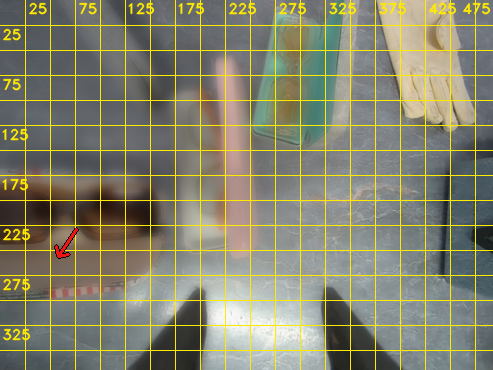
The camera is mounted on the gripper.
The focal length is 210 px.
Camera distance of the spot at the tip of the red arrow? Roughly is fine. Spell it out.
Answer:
Eighteen centimetres
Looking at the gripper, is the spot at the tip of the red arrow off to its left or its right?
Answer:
Left
